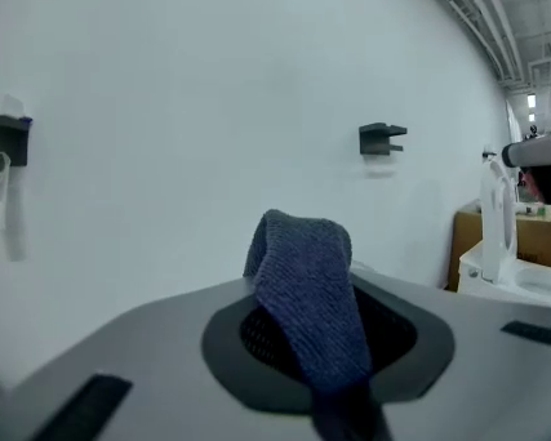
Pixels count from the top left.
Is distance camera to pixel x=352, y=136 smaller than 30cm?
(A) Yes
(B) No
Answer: B
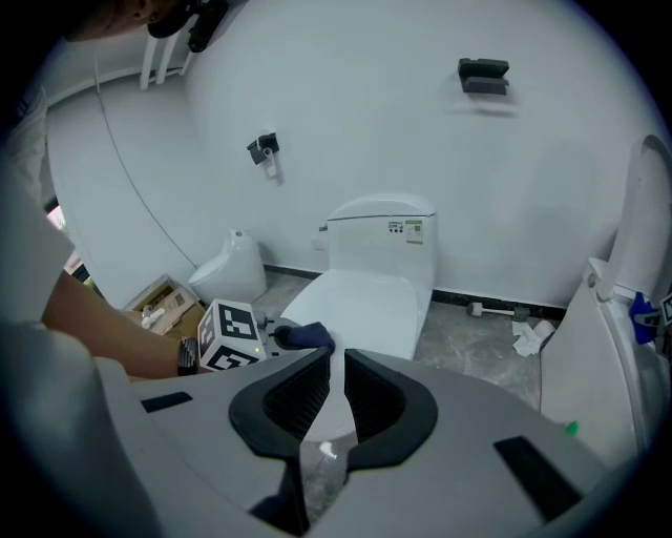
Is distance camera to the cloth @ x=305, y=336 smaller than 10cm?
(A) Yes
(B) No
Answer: B
